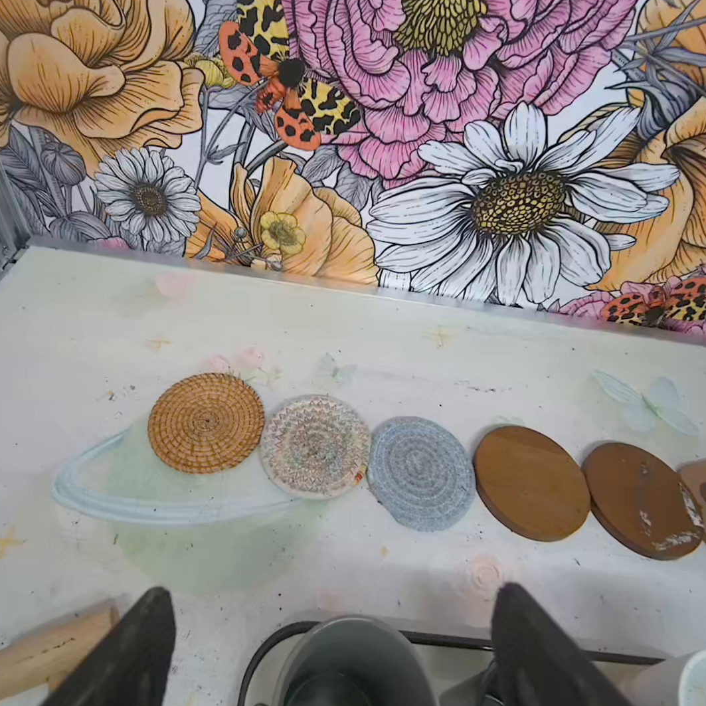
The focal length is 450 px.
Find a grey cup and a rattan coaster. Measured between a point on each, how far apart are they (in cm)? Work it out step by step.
Grey cup: at (354, 701), depth: about 29.4 cm
Rattan coaster: at (208, 413), depth: about 43.5 cm
Gap across the image: about 21.1 cm
Depth gap = 43.5 - 29.4 = 14.1 cm
Distance = sqrt(gap across the image^2 + depth gap^2) = sqrt(21.1^2 + 14.1^2) = 25.4 cm
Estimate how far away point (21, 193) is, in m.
0.569
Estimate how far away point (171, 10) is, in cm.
42.6
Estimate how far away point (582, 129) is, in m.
0.473
